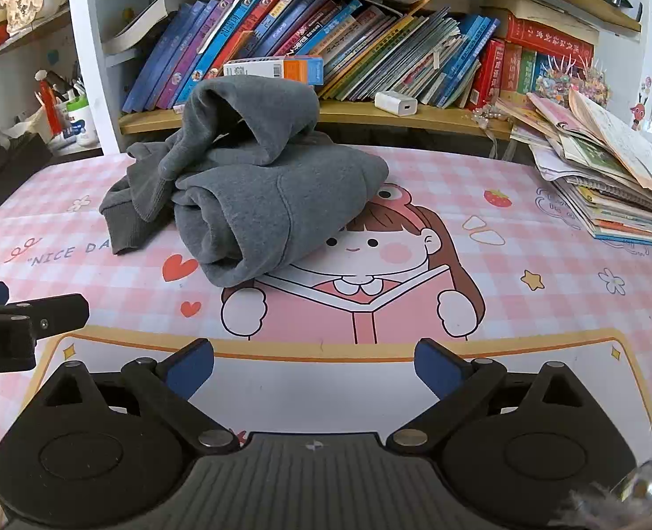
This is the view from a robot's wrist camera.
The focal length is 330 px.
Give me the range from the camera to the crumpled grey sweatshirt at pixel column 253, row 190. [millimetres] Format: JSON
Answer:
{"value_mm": 213}
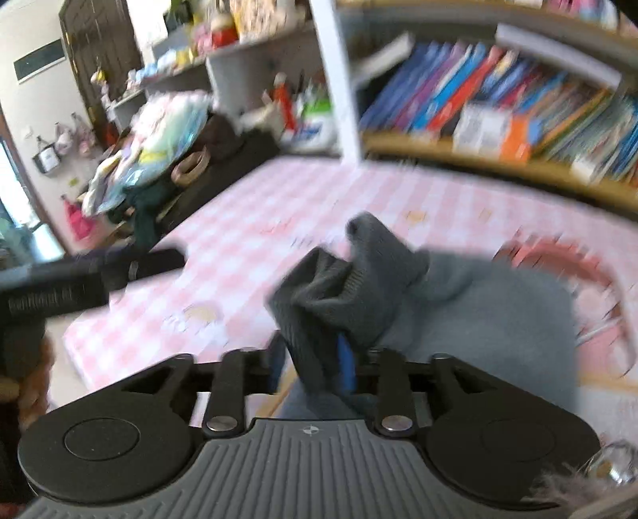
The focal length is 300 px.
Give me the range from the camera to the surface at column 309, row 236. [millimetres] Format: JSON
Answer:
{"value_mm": 424}
